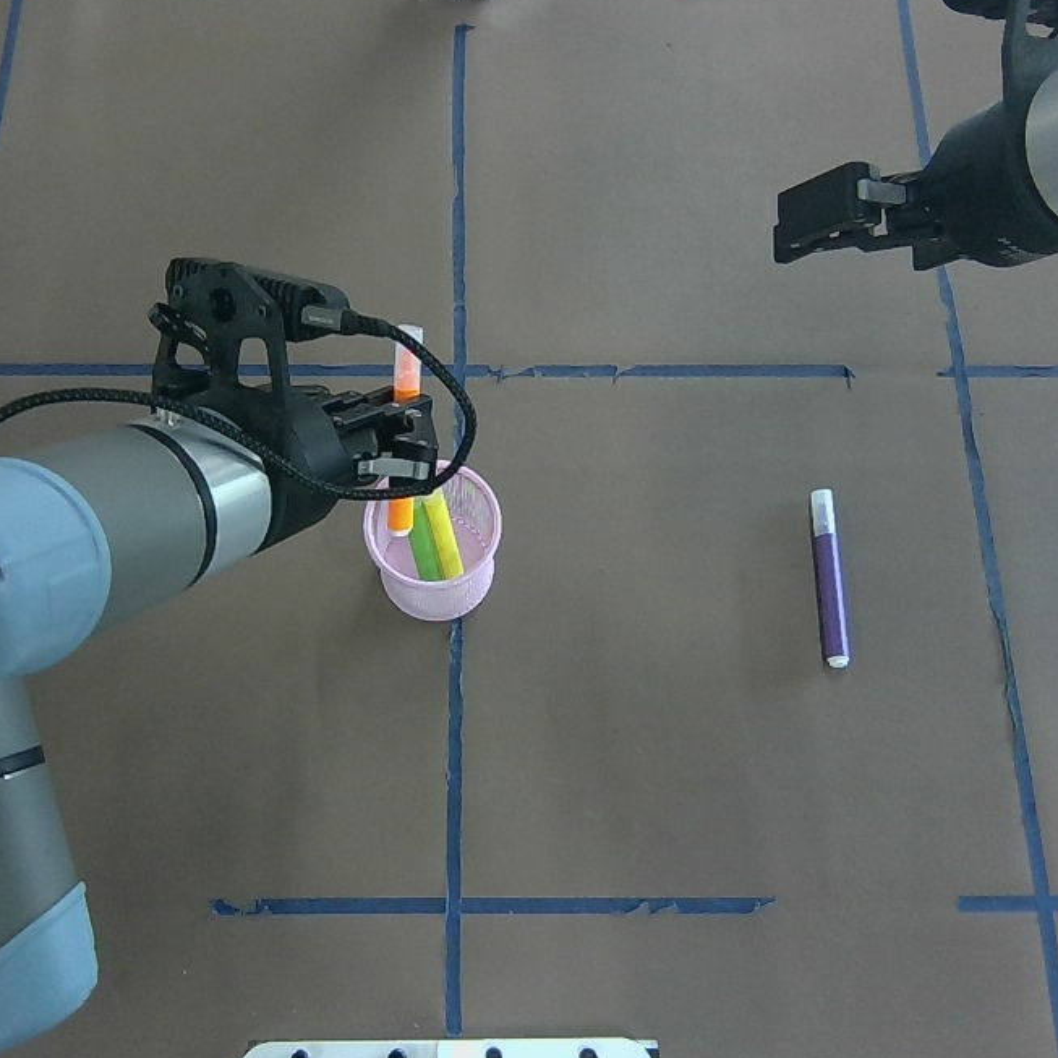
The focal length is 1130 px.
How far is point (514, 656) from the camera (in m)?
0.82
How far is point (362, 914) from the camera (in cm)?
75.8
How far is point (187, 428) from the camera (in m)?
0.48
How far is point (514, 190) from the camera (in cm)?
95.7
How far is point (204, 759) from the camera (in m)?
0.79
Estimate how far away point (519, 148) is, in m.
0.97
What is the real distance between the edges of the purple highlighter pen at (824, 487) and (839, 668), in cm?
13.6
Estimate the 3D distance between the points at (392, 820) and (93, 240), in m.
0.53
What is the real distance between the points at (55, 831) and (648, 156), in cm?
73.6
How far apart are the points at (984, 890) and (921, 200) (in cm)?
47.9
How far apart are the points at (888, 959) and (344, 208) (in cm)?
69.8
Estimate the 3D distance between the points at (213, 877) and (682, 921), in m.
0.32
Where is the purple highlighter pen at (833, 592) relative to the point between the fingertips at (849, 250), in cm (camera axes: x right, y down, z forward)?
4.5, 21.0, 17.5
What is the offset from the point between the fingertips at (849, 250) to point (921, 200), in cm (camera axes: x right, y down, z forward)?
-0.4, 0.3, -11.7
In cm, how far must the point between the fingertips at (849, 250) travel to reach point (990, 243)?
14.1
